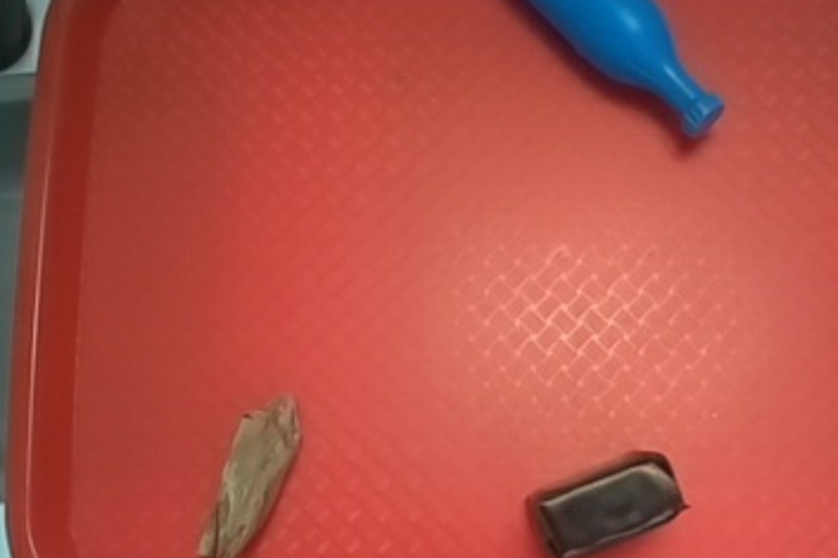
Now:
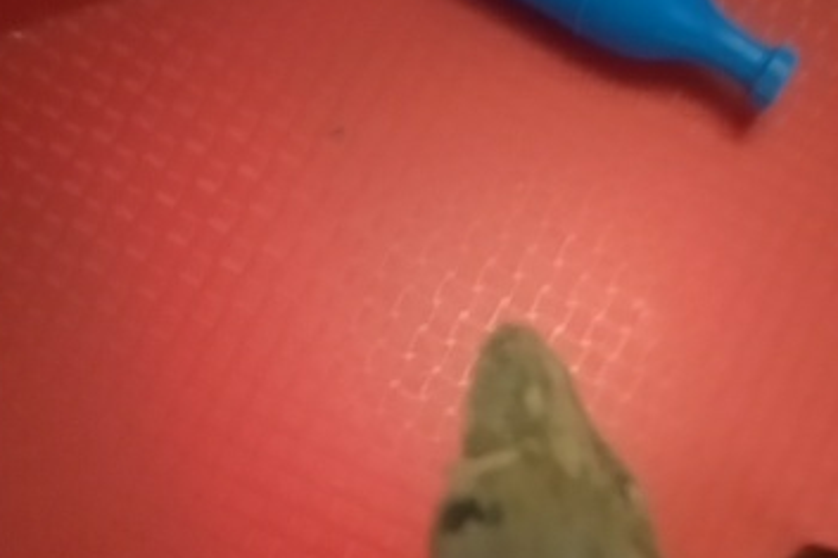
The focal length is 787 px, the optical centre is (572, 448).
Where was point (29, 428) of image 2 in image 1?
[149, 211]
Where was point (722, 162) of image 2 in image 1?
[664, 166]
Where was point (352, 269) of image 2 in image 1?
[385, 169]
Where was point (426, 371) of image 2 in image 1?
[410, 248]
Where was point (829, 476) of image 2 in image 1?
[674, 408]
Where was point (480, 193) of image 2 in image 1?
[486, 142]
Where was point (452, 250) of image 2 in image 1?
[454, 174]
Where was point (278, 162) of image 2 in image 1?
[361, 88]
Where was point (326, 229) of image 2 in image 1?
[377, 138]
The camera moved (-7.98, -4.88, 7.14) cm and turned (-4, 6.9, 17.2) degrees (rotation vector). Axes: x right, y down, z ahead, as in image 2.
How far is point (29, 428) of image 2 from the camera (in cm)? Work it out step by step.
In image 1: (149, 211)
Lens distortion: too large to triangulate
Depth by eye ≈ 19.8 cm
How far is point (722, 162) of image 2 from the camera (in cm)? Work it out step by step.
In image 1: (664, 166)
Lens distortion: small
Without the rotation = (664, 166) rotated by (4, -6.9, -17.2) degrees = (473, 102)
Shift in x = 473 − 722 = -249 px
Pixels from centre = 473 − 572 = -99 px
Depth = (focal length × move right − pixels from centre × move ahead) / shift = (787 × (-7.98) − (-99) × 7.14) / (-249) = (-6280.26 − (-706.86)) / (-249) = -5573.4 / (-249) = 22.4 cm
